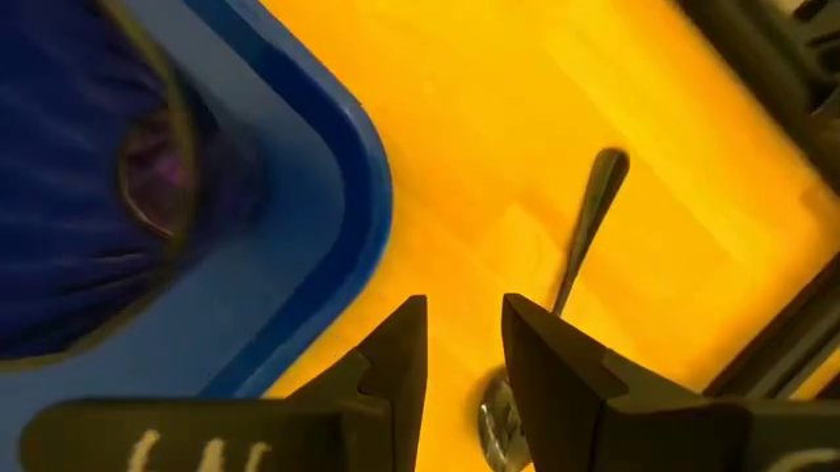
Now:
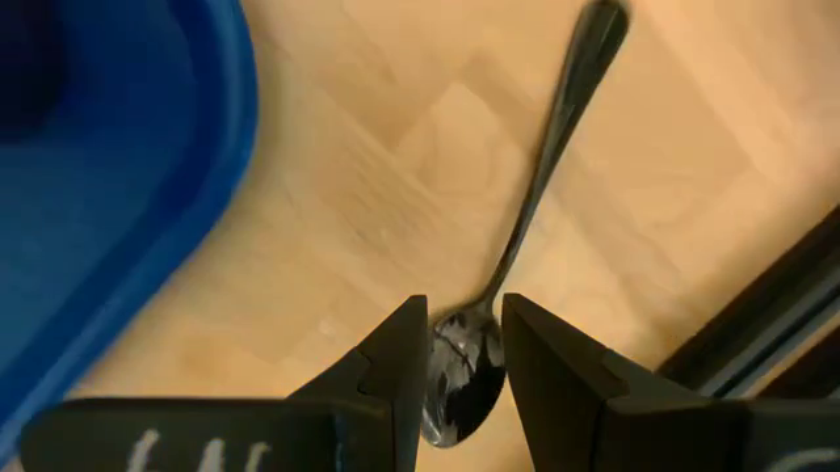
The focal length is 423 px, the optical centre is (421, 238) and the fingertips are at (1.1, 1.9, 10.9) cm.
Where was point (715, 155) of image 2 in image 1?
[702, 251]
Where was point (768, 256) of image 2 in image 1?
[756, 326]
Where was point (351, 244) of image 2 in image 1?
[442, 315]
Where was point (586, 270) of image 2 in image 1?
[610, 333]
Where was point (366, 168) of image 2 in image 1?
[454, 262]
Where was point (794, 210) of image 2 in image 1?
[770, 291]
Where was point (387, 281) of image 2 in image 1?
[467, 344]
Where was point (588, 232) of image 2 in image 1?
[610, 307]
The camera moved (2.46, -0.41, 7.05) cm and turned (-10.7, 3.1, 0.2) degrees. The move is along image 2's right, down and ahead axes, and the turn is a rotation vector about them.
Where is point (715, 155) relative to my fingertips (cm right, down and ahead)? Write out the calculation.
In image 1: (702, 251)
Lens distortion: small
Corrected for the turn = (702, 251) rotated by (10.7, -3.1, -0.2) degrees = (673, 171)
Parallax in x = 673 - 715 = -42 px
Pixels from centre = 673 - 421 = 252 px
Depth = (focal length × move right - pixels from centre × move ahead) / parallax = (423 × 2.46 - 252 × 7.05) / (-42) = (1040.58 - 1776.6) / (-42) = -736.02 / (-42) = 17.5 cm
Right of the camera ≈ 12.3 cm
Down from the camera ≈ -3.5 cm
From the fingertips = (right, down, depth) - fingertips = (12.3, -3.5, 17.5) - (1.1, 1.9, 10.9) = (11.2, -5.4, 6.6) cm
Between the fingers? no
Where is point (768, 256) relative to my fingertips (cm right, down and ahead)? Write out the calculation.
In image 1: (756, 326)
Lens distortion: small
Corrected for the turn = (756, 326) rotated by (10.7, -3.1, -0.2) degrees = (714, 243)
Parallax in x = 714 - 768 = -54 px
Pixels from centre = 714 - 421 = 293 px
Depth = (focal length × move right - pixels from centre × move ahead) / parallax = (423 × 2.46 - 293 × 7.05) / (-54) = (1040.58 - 2065.65) / (-54) = -1025.07 / (-54) = 19.0 cm
Right of the camera ≈ 15.8 cm
Down from the camera ≈ 0.8 cm
From the fingertips = (right, down, depth) - fingertips = (15.8, 0.8, 19.0) - (1.1, 1.9, 10.9) = (14.7, -1.1, 8.1) cm
Between the fingers? no
